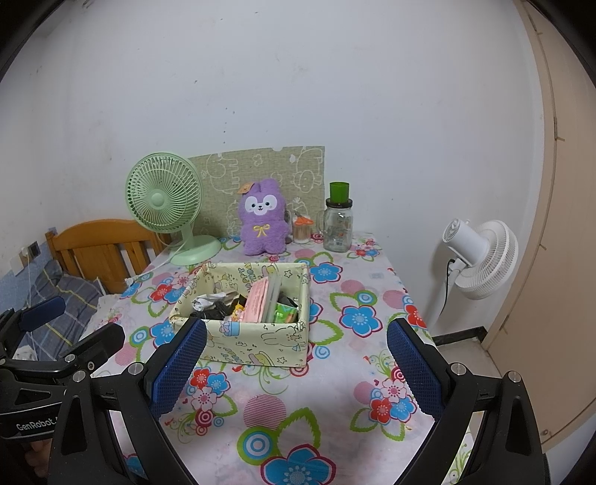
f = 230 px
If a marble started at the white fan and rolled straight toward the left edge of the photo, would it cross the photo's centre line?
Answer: yes
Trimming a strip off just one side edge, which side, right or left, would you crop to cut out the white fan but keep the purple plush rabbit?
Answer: right
